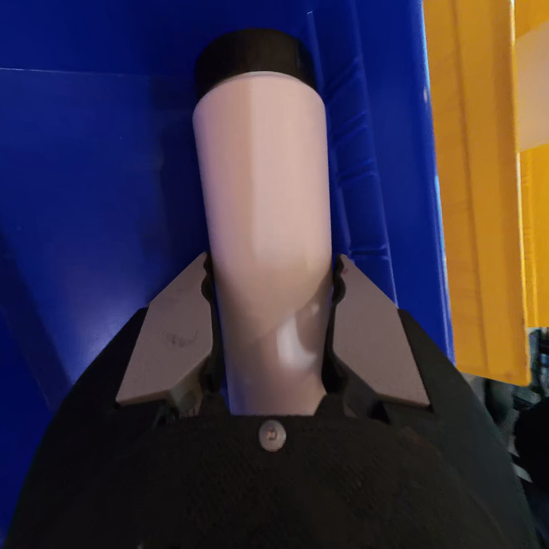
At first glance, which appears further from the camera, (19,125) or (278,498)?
(19,125)

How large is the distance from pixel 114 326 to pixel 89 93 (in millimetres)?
130

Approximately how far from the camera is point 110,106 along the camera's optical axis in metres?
0.13

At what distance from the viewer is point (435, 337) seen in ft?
0.40

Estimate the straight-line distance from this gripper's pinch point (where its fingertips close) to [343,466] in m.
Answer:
0.12

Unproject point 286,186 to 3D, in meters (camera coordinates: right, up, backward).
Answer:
(0.005, 0.038, -0.099)

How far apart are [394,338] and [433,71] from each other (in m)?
0.20

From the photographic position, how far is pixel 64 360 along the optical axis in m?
0.13

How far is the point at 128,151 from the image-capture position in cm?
13.4

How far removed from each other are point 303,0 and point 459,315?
24.1 centimetres

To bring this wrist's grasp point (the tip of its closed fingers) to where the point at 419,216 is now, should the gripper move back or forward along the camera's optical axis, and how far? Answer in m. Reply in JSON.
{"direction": "back", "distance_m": 0.044}

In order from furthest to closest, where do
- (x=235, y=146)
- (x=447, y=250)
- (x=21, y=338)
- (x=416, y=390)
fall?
(x=447, y=250), (x=21, y=338), (x=235, y=146), (x=416, y=390)

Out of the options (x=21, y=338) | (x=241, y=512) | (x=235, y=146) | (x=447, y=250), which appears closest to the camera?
(x=241, y=512)

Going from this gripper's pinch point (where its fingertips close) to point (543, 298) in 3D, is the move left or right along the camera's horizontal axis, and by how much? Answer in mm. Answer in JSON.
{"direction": "right", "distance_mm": 262}

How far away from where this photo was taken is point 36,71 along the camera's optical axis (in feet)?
0.38

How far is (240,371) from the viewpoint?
124 millimetres

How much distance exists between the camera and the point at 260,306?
4.32 inches

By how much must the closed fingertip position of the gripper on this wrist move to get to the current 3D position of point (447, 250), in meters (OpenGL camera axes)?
(0.144, 0.005, -0.039)

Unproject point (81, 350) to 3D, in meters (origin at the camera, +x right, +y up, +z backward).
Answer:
(-0.111, -0.044, -0.133)

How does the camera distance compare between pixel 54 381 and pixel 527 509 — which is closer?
pixel 527 509

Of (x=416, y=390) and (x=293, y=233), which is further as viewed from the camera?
(x=293, y=233)

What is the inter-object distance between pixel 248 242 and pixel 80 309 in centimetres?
10.8

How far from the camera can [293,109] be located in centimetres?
9.5

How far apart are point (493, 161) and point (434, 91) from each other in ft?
0.21

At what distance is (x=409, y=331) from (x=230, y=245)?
3.13 inches

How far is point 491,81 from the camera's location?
0.448 ft

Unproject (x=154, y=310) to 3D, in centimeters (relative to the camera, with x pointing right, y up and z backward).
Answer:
(-4.6, -1.4, -8.8)
